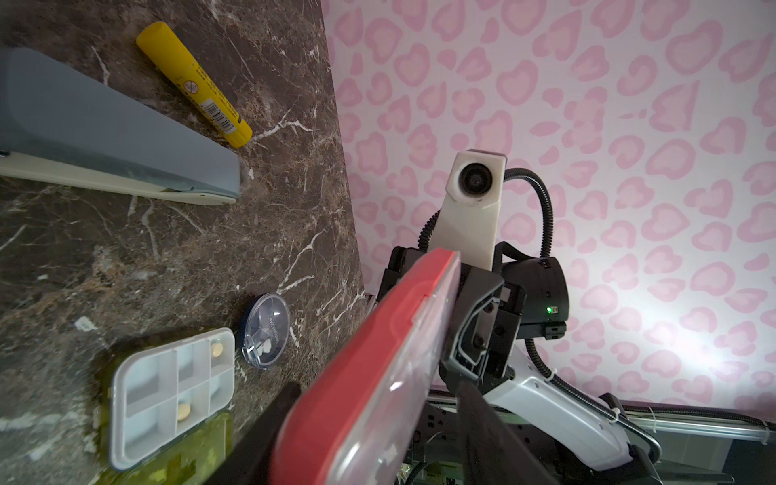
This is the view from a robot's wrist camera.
Operator question: is the white tray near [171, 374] on the right of the gripper?
no
How far off is the white tray from whoever took this picture in cm? Just the number.
20
